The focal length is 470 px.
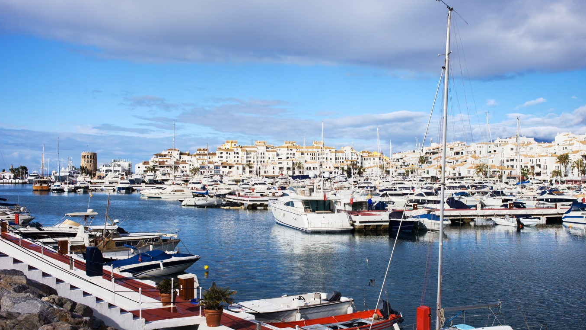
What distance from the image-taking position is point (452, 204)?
50514mm

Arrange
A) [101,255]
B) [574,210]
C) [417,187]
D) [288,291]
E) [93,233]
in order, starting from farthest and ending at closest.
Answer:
[417,187] → [574,210] → [93,233] → [288,291] → [101,255]

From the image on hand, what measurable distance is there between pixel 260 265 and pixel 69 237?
39.4 feet

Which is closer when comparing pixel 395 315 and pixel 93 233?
pixel 395 315

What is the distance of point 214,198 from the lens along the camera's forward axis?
7254 centimetres

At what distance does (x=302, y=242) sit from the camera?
1377 inches

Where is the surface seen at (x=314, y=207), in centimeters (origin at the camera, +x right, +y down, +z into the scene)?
(189, 366, 4082)

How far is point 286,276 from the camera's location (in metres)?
24.1

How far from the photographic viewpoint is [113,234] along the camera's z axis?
26.9 meters

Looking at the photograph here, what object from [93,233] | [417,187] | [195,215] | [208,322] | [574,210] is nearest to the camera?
[208,322]

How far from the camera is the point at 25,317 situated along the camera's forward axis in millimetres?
10215

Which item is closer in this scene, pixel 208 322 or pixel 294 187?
pixel 208 322

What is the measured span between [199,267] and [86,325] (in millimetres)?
15760

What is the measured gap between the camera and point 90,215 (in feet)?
98.4

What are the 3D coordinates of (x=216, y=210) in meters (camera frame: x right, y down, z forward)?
(-10.36, 6.16, 64.54)

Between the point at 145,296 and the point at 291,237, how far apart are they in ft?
80.0

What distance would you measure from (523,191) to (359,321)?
199ft

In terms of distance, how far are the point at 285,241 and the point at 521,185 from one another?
56.7 metres

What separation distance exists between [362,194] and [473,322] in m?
42.8

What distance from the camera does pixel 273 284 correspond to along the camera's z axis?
22.3 metres

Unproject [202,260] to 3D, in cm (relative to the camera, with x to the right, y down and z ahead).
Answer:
(-539, 567, 2827)

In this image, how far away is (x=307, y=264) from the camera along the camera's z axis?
27.2 metres

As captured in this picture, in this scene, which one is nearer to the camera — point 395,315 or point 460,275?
point 395,315
